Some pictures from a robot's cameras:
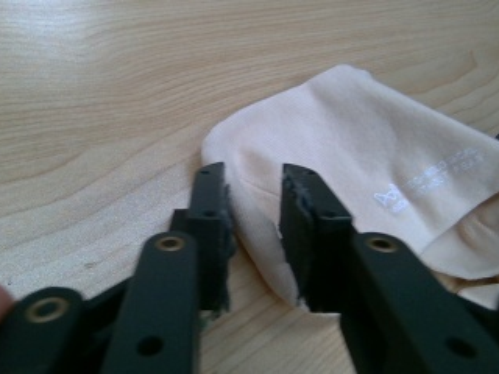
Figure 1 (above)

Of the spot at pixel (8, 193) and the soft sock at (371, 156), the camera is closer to the spot at pixel (8, 193).
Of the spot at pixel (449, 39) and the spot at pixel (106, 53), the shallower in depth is the spot at pixel (106, 53).
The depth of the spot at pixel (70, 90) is 11.3 cm.
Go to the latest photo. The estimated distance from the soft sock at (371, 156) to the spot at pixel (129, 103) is 10.4 cm.
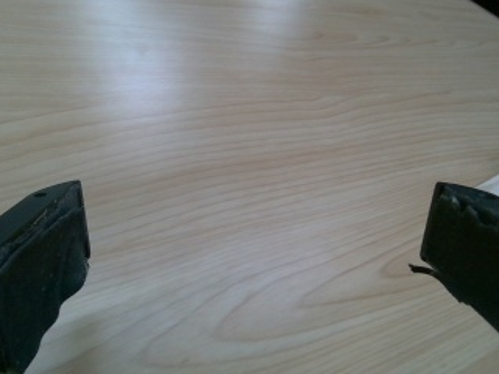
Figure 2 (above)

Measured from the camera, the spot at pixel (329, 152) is 21.7 cm away.
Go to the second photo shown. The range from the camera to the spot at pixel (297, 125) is 22.4 cm.
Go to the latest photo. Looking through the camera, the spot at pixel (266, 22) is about 31.1 cm away.
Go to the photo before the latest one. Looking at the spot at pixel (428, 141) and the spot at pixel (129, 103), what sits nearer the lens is the spot at pixel (129, 103).
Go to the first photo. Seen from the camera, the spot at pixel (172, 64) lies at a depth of 13.8 cm.
